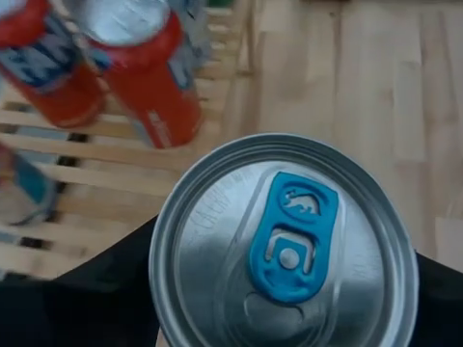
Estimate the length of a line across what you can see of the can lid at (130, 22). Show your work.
Physical size: about 5.4 cm
Edges: (78, 22), (165, 22)
Size in the image = 165 - 78 = 87 px
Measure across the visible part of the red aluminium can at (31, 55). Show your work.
Physical size: about 6.0 cm
Edges: (8, 79), (63, 25)
Size in the image = sqrt((63 - 8)^2 + (79 - 25)^2) = 77 px
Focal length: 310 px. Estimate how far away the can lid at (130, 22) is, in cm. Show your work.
Distance from the camera = focal length * physical size / size in the image = 310 * 5.4 / 87 = 19.2 cm
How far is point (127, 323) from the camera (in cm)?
6.2
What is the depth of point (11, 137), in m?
0.313
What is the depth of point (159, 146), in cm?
28.0
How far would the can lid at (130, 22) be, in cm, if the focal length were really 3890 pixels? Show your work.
Distance from the camera = focal length * physical size / size in the image = 3890 * 5.4 / 87 = 241.4 cm
